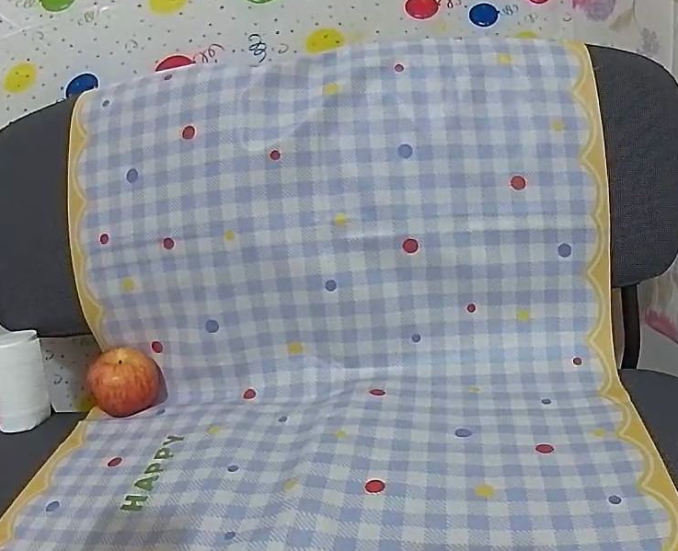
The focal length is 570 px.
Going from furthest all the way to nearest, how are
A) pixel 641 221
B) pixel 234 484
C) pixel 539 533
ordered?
1. pixel 641 221
2. pixel 234 484
3. pixel 539 533

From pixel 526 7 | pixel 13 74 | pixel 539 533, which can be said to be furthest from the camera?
pixel 526 7

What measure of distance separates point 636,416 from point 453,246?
0.25m

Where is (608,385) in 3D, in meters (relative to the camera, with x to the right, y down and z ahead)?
(0.273, 0.105, 0.522)

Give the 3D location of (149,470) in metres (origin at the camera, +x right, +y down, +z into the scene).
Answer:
(-0.177, 0.166, 0.474)

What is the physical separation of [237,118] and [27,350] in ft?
1.13

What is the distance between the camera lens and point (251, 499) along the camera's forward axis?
0.41 metres

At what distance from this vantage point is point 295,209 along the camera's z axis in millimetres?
573

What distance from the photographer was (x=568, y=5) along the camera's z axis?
0.80 m

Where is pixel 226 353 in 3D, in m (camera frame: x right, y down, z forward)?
(-0.123, 0.081, 0.606)

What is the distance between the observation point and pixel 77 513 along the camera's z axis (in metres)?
0.43

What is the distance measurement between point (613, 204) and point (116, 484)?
22.20 inches

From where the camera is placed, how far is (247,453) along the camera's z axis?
0.47 m

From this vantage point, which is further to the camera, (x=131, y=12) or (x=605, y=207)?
(x=131, y=12)

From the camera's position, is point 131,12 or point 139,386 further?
point 131,12

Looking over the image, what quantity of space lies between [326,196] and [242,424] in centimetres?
23.9

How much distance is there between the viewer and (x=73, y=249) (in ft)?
1.99

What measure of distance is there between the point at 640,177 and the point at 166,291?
51.9 centimetres

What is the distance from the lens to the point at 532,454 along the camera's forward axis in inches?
17.13

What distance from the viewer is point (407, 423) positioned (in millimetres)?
494

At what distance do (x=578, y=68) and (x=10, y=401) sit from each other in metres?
0.73

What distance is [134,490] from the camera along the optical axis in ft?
1.46

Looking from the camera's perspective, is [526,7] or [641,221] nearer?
[641,221]
